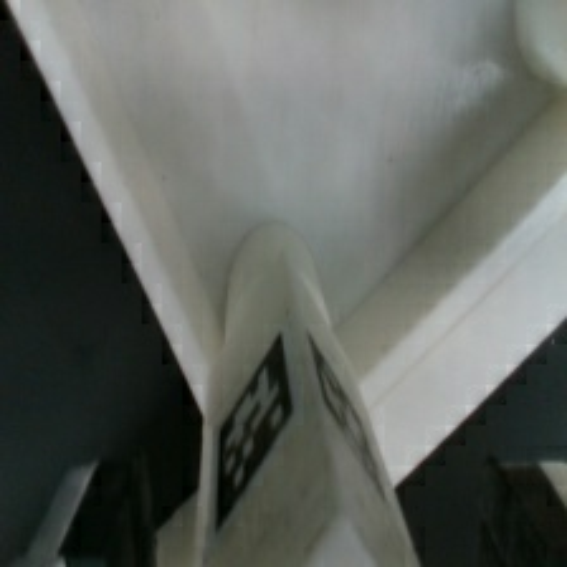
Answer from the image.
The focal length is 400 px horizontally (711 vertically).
**Question:** Estimate the camera's range to pixel x=246, y=24.
**Answer:** 125 millimeters.

**Question:** Distance of pixel x=117, y=494 from camera < 59 millimeters? Answer yes or no.
**Answer:** No.

**Question:** Range to pixel x=456, y=64?
**Answer:** 136 millimeters.

**Question:** What's the camera depth reading for pixel x=261, y=206?
**Answer:** 138 millimeters.

**Question:** Going by depth from the camera, is pixel x=312, y=307 the nearer one relative to pixel x=206, y=125? Answer yes or no.
**Answer:** Yes.

**Question:** How far is it from pixel x=484, y=345 over to pixel x=246, y=24?
**Answer:** 95 millimeters.

**Question:** From the camera, how far is pixel x=484, y=345?
**Answer:** 129 millimeters.

